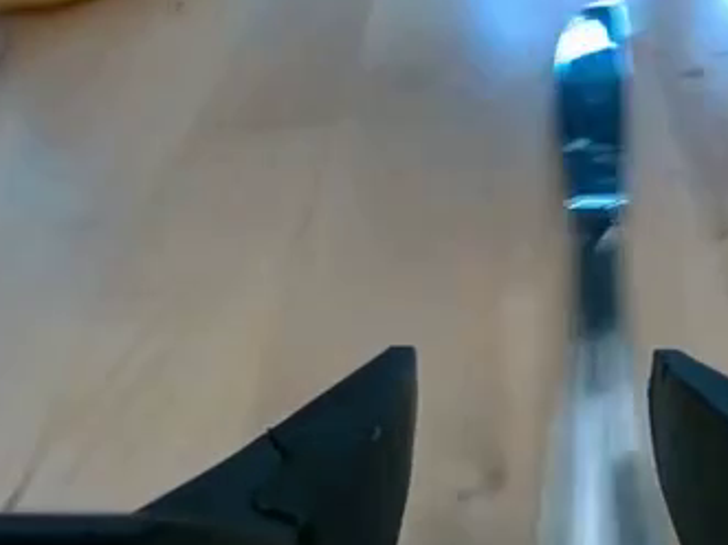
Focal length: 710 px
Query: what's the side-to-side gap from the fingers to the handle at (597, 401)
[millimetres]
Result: 15 mm to the right.
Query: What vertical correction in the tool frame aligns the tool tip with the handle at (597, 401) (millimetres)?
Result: 16 mm down.
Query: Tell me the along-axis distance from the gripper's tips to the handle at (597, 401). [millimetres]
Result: Approx. 20 mm.
